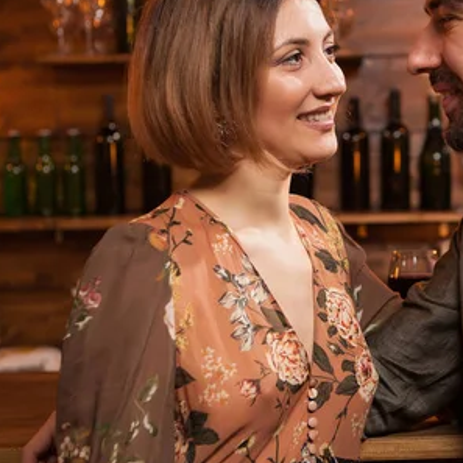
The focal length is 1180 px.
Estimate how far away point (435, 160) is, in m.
4.141
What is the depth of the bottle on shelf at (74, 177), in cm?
412.9
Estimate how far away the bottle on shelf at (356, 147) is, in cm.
407.8
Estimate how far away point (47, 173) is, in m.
4.129
